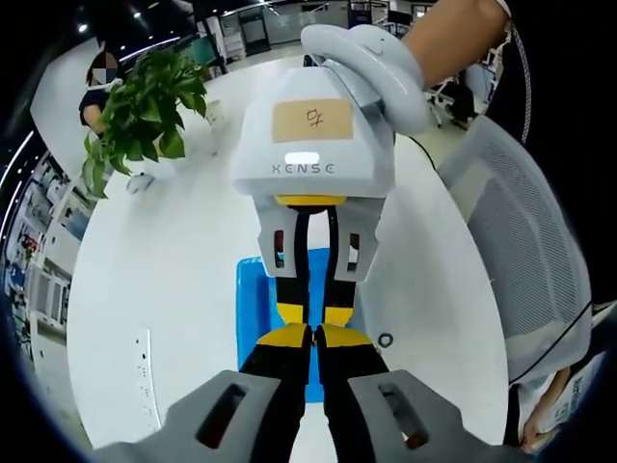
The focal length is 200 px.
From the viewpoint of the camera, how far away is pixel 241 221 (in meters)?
0.334

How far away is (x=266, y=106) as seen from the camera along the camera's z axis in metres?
0.059

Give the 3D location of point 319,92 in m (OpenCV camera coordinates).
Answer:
(0.002, -0.047, 0.056)

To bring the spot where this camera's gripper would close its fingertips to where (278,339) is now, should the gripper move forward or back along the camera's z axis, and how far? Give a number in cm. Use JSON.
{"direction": "back", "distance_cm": 2.7}

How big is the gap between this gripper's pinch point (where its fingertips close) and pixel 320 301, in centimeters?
13.8

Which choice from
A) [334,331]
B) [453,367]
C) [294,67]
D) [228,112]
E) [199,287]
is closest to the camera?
[334,331]

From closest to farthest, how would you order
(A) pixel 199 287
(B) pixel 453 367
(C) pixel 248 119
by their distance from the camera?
(C) pixel 248 119 < (B) pixel 453 367 < (A) pixel 199 287

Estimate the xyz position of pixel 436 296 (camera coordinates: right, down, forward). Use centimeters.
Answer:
(17.0, 8.8, 23.3)

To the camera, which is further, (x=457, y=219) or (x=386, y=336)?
(x=457, y=219)

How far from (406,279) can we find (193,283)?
0.323 m

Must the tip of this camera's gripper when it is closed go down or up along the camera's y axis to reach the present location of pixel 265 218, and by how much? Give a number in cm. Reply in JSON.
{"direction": "up", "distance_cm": 6.8}

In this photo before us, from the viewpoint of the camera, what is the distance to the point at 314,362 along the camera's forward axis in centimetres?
20.9

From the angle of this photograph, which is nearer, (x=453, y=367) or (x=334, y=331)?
(x=334, y=331)

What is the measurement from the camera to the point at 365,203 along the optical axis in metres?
0.123

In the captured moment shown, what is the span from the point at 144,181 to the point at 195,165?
0.639 ft

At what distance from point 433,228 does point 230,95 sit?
94.3 centimetres

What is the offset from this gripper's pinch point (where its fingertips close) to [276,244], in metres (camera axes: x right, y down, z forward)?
(-0.029, -0.050, 0.025)

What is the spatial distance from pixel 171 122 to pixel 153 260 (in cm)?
28.9

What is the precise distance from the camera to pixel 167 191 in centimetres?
41.4

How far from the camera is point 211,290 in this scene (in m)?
0.274

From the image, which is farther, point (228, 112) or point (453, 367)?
point (228, 112)

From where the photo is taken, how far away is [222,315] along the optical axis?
253mm

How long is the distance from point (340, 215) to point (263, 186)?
7.1 cm

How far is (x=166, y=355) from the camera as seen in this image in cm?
21.9

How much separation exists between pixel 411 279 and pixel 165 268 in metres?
0.411

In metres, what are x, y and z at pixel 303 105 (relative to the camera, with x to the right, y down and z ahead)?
(-0.003, -0.041, 0.057)

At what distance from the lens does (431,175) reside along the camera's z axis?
342mm
